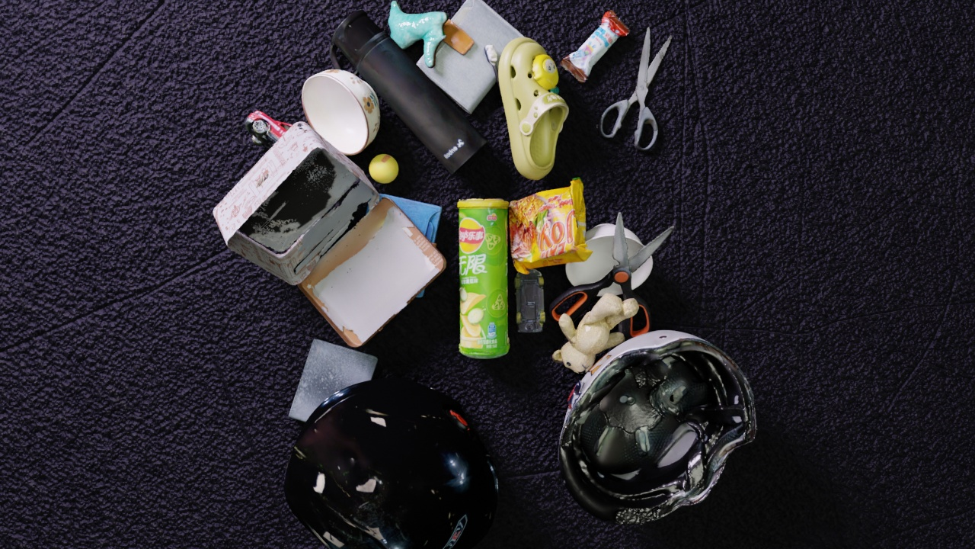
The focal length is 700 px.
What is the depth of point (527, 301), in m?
0.981
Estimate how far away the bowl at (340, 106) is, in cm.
93.4
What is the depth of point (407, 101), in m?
0.921
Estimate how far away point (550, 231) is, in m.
0.923
